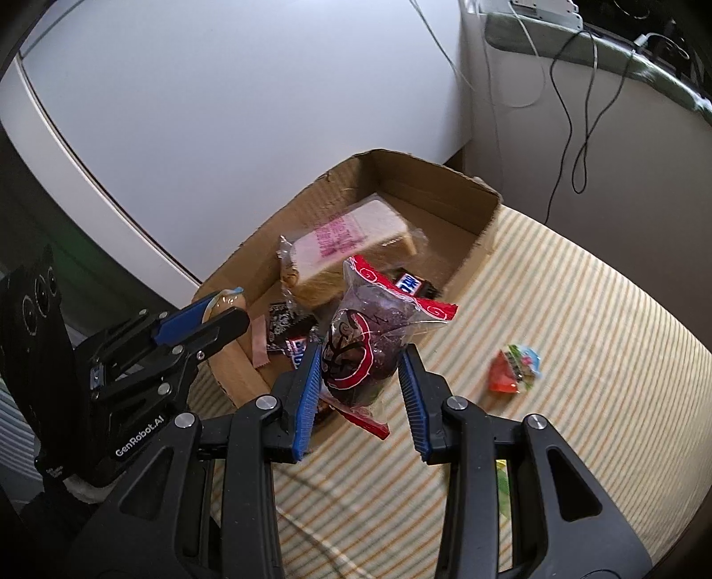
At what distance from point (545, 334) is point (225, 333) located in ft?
0.785

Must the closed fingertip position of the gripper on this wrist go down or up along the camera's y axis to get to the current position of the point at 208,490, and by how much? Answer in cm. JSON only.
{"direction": "down", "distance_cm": 2.4}

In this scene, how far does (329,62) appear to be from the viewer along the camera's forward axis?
25.1 centimetres

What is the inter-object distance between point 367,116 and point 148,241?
321 mm

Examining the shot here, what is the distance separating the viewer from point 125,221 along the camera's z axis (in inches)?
7.39

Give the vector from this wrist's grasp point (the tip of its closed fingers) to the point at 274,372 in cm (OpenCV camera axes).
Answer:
(-7.5, 4.6, 9.9)

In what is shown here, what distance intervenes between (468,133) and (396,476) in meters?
0.650

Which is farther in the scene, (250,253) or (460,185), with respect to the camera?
(250,253)

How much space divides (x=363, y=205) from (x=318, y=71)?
182 mm

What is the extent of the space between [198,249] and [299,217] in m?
0.124

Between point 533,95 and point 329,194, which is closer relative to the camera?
point 329,194

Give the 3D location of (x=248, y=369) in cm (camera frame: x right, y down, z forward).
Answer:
(-9.8, 8.1, 22.6)

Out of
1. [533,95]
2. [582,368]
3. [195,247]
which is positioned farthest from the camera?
[533,95]

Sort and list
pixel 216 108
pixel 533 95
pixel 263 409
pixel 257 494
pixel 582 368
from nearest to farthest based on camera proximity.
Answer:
pixel 257 494, pixel 263 409, pixel 582 368, pixel 216 108, pixel 533 95

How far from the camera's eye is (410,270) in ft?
0.818

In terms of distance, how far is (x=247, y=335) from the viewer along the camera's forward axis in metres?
0.256

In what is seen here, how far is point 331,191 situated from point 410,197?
0.088m

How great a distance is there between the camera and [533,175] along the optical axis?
48.6 cm

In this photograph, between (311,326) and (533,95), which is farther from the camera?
(533,95)

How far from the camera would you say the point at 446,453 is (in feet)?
0.203

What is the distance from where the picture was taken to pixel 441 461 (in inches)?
2.49

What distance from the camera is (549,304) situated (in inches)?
7.82

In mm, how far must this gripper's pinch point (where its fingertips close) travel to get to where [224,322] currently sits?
80

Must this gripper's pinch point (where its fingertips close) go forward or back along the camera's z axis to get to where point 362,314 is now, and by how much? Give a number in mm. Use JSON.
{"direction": "back", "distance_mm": 21}

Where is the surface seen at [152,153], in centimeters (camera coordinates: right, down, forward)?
(-19.1, -11.9, 18.1)

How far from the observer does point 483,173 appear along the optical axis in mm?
597

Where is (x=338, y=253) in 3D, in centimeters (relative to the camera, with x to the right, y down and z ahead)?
(-1.4, -2.1, 21.2)
